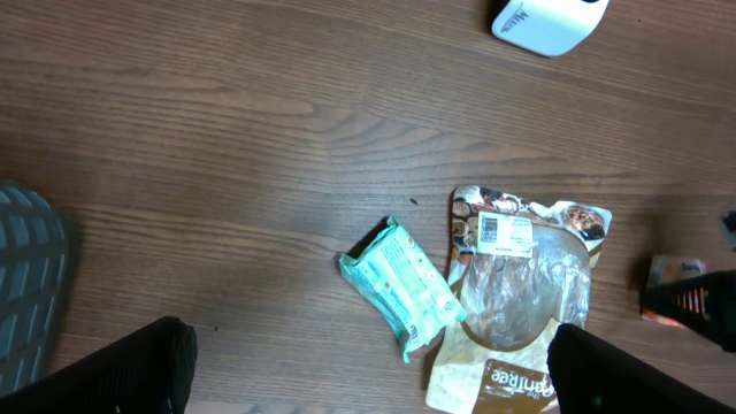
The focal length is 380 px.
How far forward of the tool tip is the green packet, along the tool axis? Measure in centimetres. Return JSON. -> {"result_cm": 20.6}
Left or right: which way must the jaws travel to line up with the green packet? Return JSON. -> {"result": "right"}
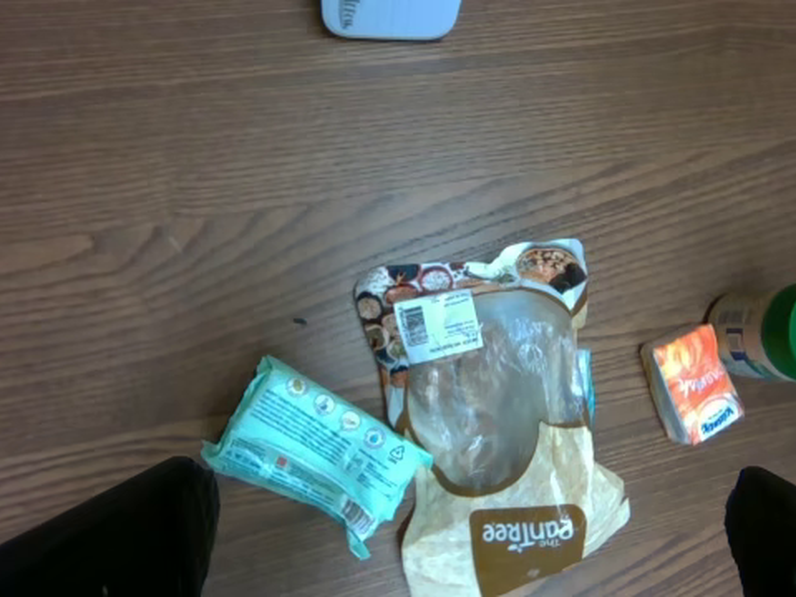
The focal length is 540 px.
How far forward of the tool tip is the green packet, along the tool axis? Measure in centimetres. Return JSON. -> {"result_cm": 17.8}
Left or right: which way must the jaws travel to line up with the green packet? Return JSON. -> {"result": "left"}
